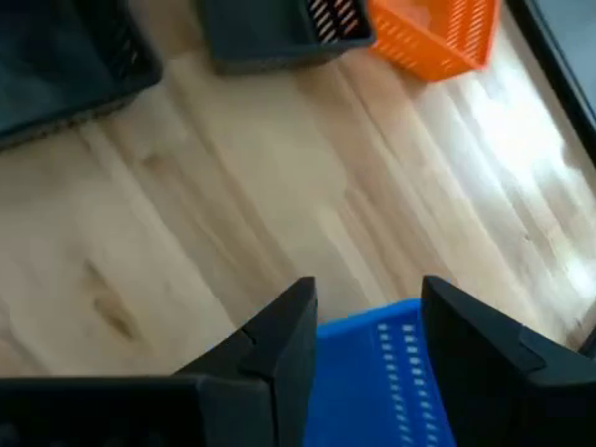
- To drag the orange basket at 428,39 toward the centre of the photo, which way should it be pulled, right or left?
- left
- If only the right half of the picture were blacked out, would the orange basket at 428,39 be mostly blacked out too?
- yes
